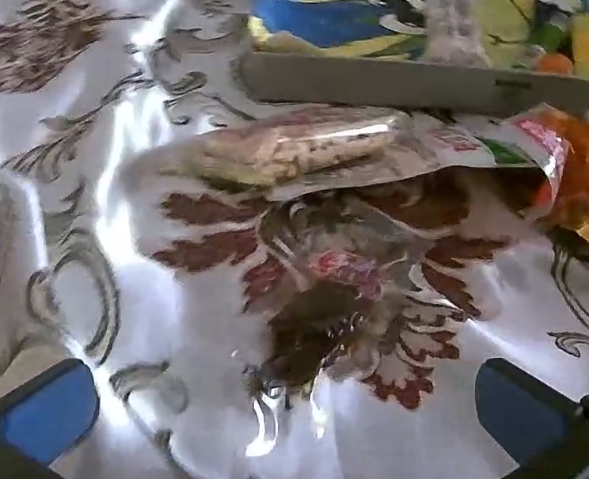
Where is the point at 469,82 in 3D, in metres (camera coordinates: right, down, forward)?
(0.109, -0.097, 0.350)

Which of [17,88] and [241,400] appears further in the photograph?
[17,88]

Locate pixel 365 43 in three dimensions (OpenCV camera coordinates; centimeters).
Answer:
(5.5, -15.0, 43.6)

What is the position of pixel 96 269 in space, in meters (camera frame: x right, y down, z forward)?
(-0.077, 0.012, 0.223)

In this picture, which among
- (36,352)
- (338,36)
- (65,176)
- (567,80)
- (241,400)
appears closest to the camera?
(36,352)

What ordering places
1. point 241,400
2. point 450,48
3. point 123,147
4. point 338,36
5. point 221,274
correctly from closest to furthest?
point 241,400, point 221,274, point 123,147, point 450,48, point 338,36

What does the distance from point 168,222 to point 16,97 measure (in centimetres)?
15.4

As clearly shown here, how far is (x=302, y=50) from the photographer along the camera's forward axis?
363 millimetres

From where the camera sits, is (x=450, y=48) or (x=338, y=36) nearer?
(x=450, y=48)

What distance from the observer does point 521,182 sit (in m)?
0.30

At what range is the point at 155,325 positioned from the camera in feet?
0.70

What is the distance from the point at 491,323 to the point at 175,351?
12.9 centimetres

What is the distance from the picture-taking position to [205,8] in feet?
1.60

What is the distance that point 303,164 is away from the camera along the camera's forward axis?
0.906 feet

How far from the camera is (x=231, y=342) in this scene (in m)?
0.21

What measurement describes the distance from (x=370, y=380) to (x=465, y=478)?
5.2 cm

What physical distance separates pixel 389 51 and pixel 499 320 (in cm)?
26.0

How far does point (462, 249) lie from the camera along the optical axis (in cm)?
26.7

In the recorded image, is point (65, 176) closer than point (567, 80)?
Yes

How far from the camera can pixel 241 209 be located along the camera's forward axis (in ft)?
0.88

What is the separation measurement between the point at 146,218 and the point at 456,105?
0.700 feet

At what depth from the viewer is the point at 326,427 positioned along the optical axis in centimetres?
19.2

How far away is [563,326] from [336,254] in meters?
0.11
